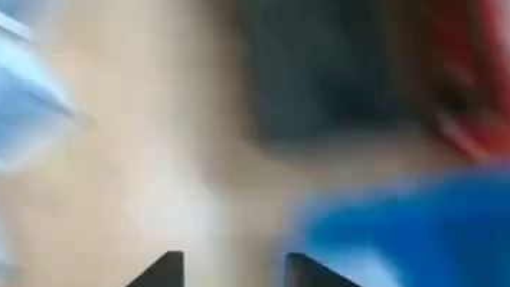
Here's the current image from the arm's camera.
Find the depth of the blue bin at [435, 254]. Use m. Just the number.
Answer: 0.22
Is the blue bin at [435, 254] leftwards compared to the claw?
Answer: No
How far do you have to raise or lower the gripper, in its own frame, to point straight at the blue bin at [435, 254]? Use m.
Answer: down by 0.05
